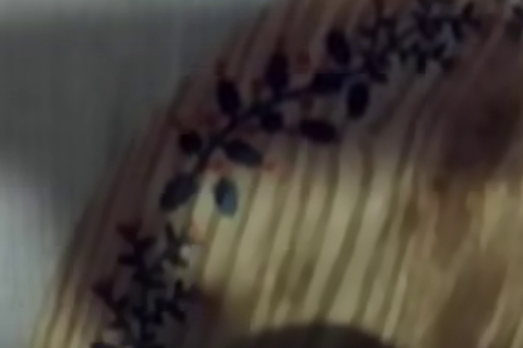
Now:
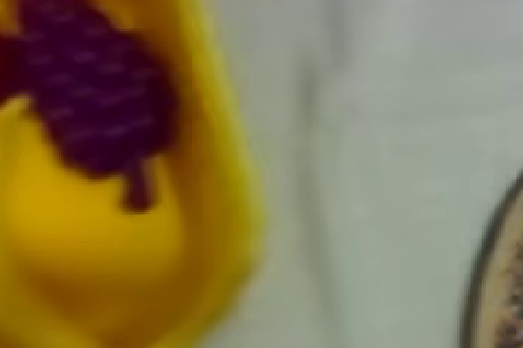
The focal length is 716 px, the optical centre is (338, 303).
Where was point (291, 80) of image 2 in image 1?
out of view
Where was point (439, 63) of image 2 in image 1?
out of view
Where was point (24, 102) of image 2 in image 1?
out of view
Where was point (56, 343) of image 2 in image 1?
out of view
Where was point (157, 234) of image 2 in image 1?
out of view
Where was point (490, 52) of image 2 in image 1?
out of view
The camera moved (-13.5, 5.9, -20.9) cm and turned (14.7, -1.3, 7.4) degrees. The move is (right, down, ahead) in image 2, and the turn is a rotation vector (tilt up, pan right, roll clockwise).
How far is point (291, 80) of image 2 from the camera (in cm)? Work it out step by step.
Same point in image 1: out of view, so can't triangulate
Depth by eye ≈ 37.3 cm
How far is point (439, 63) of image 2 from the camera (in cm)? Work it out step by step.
Same point in image 1: out of view, so can't triangulate
Depth by eye ≈ 38.3 cm
